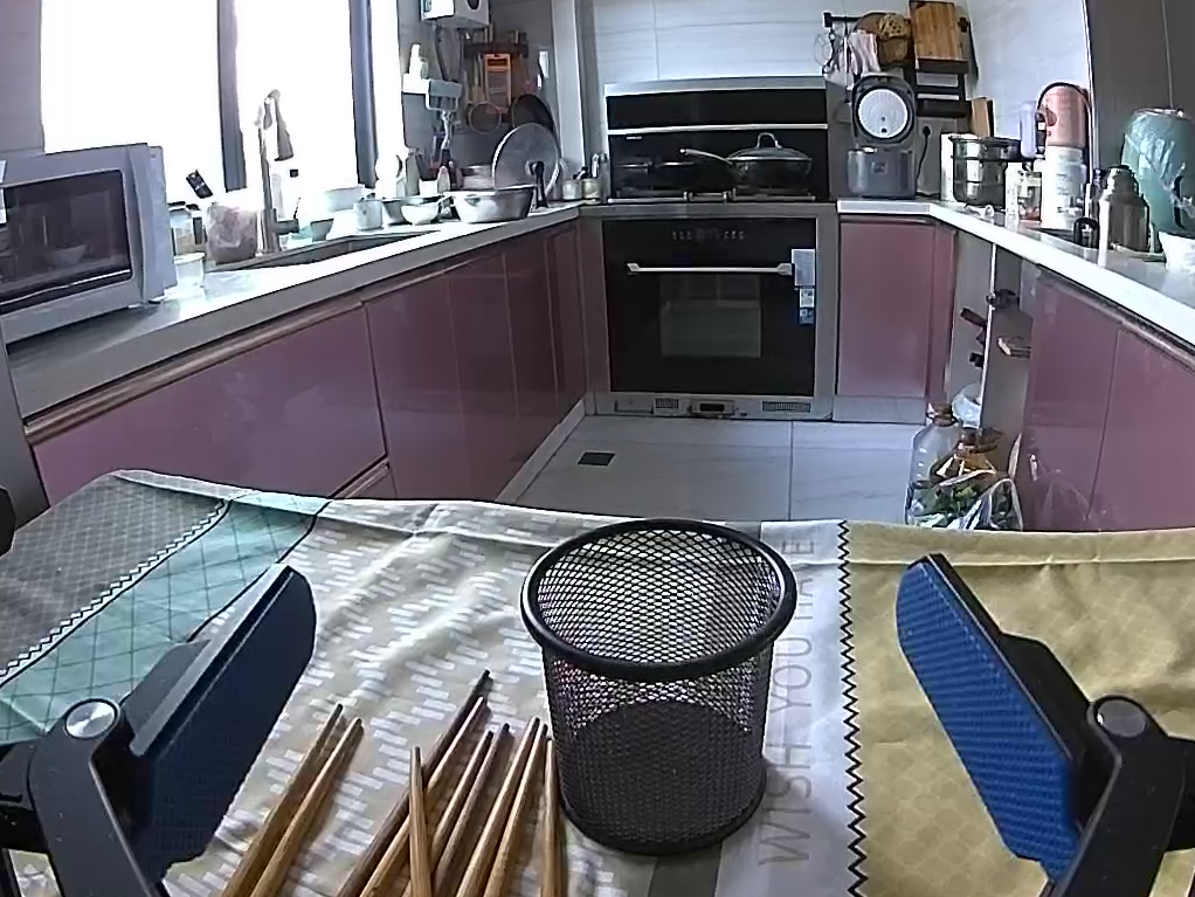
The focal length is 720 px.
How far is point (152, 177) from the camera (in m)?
0.92
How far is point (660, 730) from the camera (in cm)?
19.7
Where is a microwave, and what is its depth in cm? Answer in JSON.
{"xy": [74, 223], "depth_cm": 79.2}
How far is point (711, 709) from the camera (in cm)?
19.8
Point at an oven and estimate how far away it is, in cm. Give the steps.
Position in the image: (717, 297)
Opposite edges: (605, 305), (828, 311)
Span in the image = sqrt((828 - 605)^2 + (311 - 305)^2) = 223 px
Physical span: about 79.8 cm
Distance = focal length * physical span / span in the image = 720 * 79.8 / 223 = 257.7 cm
